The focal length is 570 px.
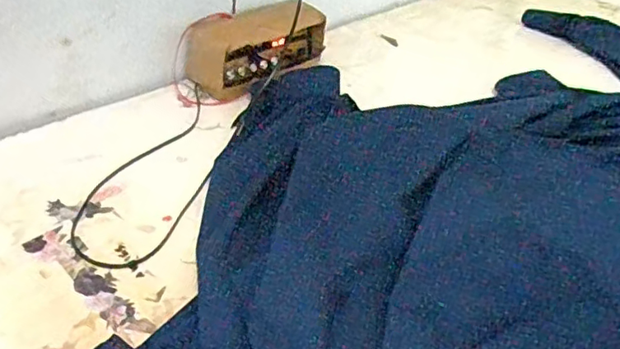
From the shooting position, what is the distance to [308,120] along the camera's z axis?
64.1 centimetres

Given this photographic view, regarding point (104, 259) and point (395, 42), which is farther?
point (395, 42)

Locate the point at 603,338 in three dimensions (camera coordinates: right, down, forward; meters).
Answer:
(0.230, 0.129, 0.454)

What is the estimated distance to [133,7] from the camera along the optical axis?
0.65m

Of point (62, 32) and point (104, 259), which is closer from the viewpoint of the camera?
point (104, 259)

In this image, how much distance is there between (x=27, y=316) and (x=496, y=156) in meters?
0.47

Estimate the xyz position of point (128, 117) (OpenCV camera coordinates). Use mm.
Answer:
(-214, -67, 668)

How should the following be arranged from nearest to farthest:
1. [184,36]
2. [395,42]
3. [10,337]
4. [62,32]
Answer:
1. [10,337]
2. [62,32]
3. [184,36]
4. [395,42]

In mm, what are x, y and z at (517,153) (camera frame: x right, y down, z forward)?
(216, -21, 604)

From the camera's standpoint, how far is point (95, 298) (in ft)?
1.55

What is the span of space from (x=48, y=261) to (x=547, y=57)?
76.0 cm

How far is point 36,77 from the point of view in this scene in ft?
2.04

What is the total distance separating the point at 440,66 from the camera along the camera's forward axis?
84.9cm

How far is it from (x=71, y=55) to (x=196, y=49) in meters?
0.15

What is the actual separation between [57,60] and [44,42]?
0.03 metres

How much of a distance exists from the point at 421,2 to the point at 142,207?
685 mm

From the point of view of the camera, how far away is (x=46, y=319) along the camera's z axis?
1.481ft

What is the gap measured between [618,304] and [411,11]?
0.64 metres

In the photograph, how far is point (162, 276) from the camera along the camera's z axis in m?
0.50

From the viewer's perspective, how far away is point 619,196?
0.56 m

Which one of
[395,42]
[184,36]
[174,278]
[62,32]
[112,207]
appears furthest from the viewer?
[395,42]

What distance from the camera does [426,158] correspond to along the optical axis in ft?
1.97

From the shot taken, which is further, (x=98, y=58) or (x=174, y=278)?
(x=98, y=58)
